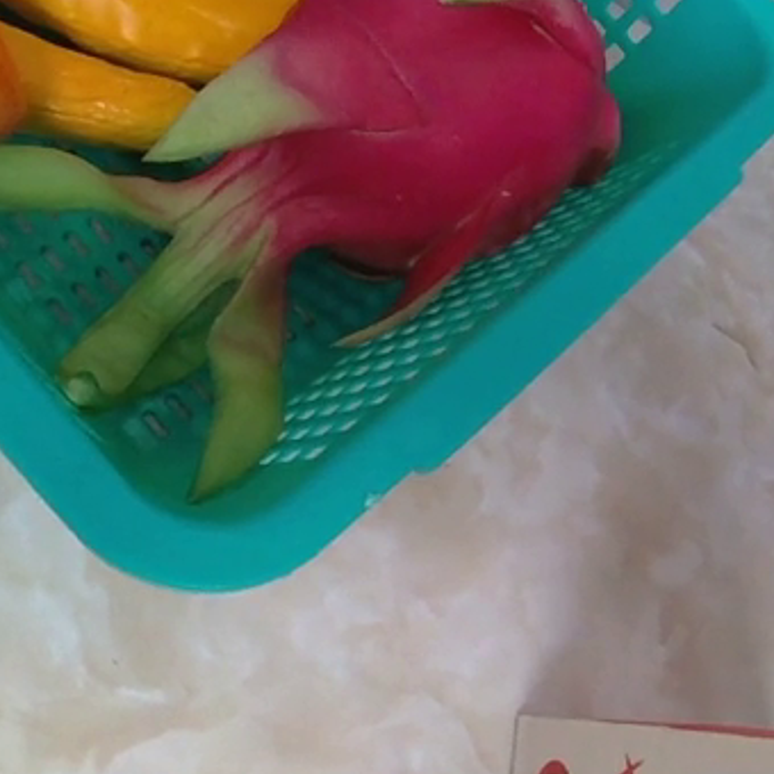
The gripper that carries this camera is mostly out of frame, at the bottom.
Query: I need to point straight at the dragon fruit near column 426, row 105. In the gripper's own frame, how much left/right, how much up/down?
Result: Right by 0.3 centimetres and up by 4.1 centimetres.
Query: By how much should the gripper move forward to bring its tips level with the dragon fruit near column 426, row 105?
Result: Approximately 17.4 centimetres.
